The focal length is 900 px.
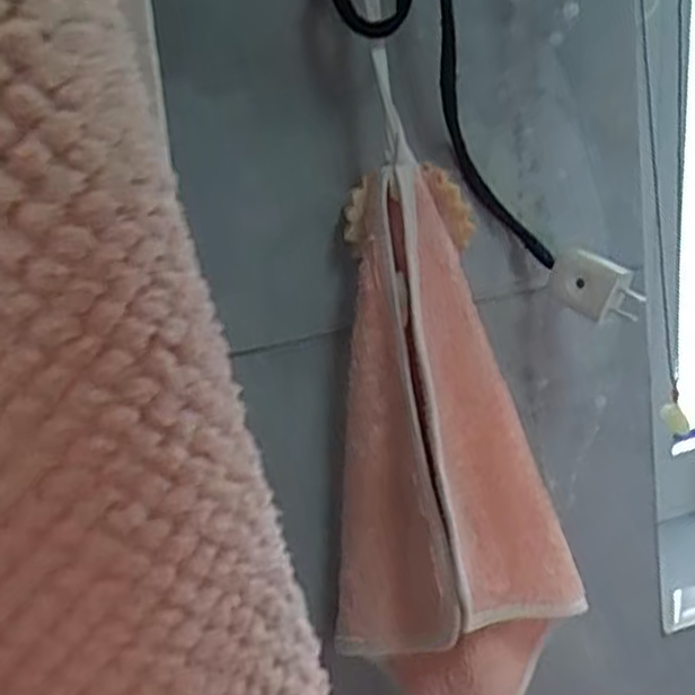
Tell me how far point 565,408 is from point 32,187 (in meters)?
0.487

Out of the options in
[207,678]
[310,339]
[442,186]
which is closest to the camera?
[207,678]

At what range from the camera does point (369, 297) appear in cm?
49.4

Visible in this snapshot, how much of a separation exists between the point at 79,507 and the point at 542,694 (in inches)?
22.46

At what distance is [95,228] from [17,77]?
0.083 feet

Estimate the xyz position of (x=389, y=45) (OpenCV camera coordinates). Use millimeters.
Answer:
(22, -157, 462)

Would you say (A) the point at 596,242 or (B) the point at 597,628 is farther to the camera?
(B) the point at 597,628

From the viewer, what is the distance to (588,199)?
556mm

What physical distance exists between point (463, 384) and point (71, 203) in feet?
1.234

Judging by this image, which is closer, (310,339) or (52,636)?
(52,636)

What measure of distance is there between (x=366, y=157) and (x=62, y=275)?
416 mm

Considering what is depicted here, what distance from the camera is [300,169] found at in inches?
20.70

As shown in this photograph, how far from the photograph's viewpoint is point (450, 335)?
487 mm

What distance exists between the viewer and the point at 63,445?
14.7cm

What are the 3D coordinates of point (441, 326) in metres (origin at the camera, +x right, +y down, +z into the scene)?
(0.051, -0.011, 0.484)

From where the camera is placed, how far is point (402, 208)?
1.551 feet

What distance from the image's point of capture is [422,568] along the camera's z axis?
51.1 cm

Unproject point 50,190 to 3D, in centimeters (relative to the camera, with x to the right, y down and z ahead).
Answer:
(-4.5, -2.4, 13.7)

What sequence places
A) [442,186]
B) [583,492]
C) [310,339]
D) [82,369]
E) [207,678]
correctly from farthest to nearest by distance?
[583,492], [310,339], [442,186], [207,678], [82,369]

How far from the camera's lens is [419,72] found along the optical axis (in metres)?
0.490

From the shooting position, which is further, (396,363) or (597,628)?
(597,628)

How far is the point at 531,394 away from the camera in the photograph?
1.835 feet

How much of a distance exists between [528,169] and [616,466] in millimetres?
219
